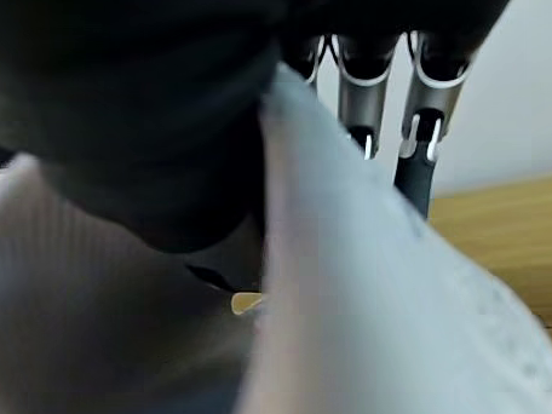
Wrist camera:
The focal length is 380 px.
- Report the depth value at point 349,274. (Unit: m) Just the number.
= 0.05
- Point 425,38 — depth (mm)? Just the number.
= 95
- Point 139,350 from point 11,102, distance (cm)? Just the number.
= 10
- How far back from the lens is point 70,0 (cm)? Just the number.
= 4
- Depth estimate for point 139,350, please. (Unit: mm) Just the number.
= 126
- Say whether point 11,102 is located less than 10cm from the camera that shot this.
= yes
